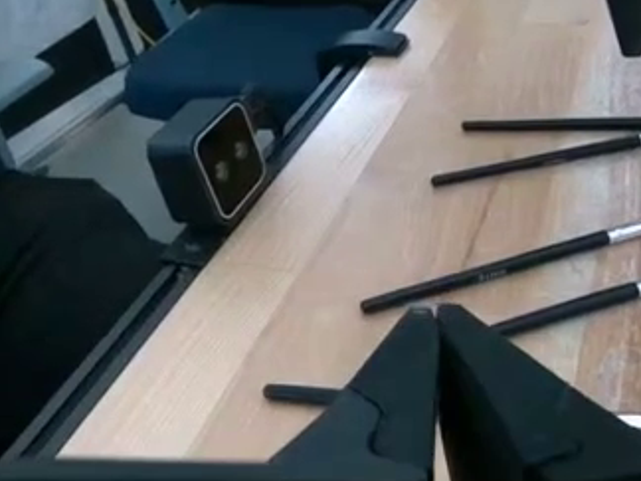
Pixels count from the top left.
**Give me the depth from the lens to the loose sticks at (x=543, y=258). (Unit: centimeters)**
25.2 centimeters

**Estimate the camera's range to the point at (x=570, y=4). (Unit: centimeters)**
44.8 centimeters

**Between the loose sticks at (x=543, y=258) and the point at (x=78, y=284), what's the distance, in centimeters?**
34.9 centimeters

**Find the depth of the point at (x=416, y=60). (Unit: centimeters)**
41.5 centimeters

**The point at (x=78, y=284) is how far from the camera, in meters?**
0.480 meters

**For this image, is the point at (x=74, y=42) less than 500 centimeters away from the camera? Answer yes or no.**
Yes

